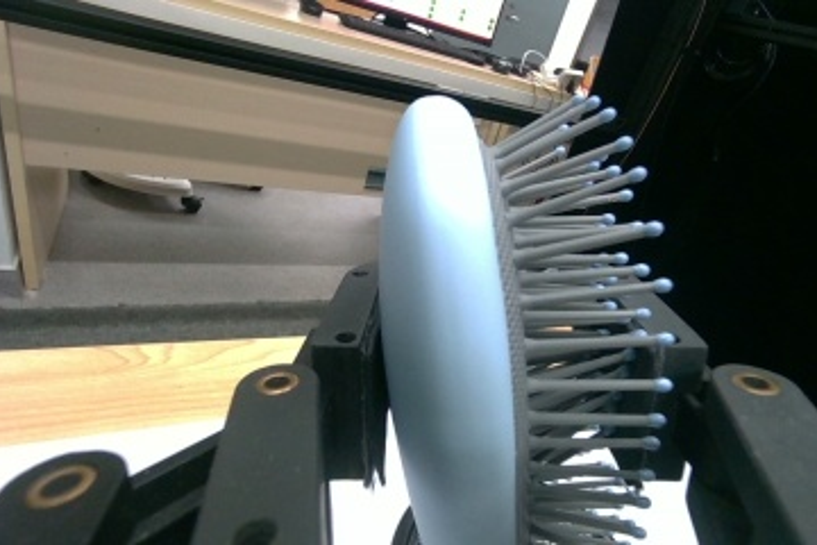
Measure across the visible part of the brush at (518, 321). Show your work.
Real span ≈ 4.5 cm
Edge pixels: (382, 321), (643, 321)
Apparent span = 643 − 382 = 261 px
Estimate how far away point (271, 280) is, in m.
1.517
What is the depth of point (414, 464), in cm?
7.4
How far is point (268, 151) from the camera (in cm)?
127.2
